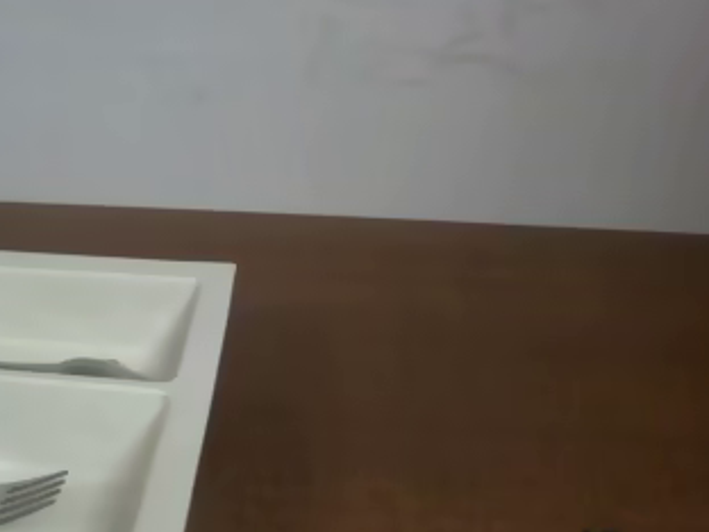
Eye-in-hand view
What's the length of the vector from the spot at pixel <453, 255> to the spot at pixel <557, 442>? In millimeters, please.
212 millimeters
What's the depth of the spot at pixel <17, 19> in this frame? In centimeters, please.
53.8 centimeters
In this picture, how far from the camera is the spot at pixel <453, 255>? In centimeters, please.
58.6 centimeters
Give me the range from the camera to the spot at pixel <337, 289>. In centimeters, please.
52.1 centimeters
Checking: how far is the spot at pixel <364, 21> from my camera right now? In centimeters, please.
56.7 centimeters
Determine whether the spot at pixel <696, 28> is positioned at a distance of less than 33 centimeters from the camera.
no
